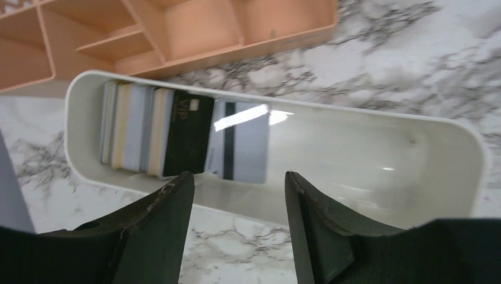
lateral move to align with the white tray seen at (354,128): right 10.9 cm
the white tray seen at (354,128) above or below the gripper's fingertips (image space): above
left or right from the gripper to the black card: left
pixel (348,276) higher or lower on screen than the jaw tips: lower
